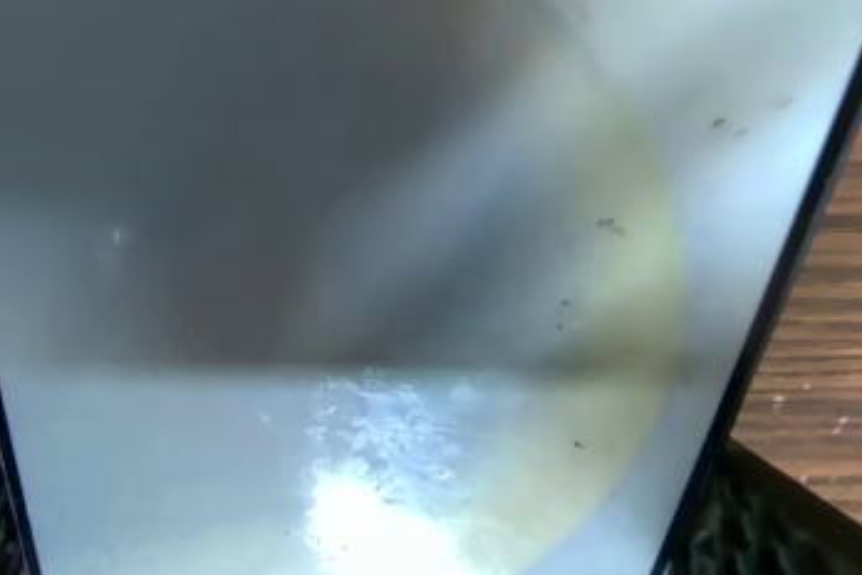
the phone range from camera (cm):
6.0
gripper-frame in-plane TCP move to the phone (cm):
right 0.7, up 5.7
